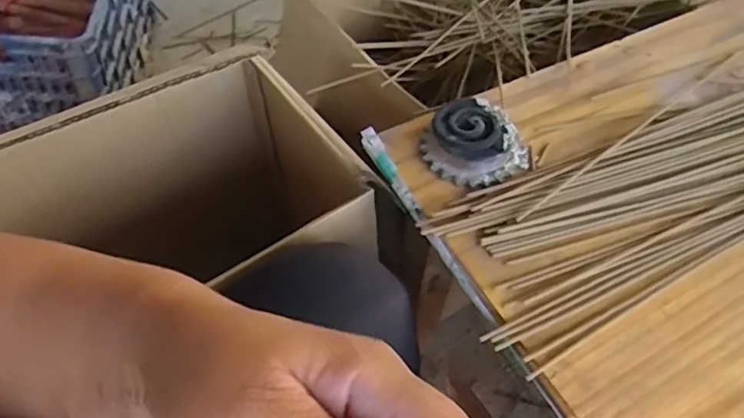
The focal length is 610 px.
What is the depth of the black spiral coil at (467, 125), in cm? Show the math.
Edge pixels: (430, 129), (504, 129)
Physical size: about 6.3 cm
Size in pixels = 504 - 430 = 74 px
Distance from the camera = focal length * physical size / size in pixels = 610 * 6.3 / 74 = 51.9 cm
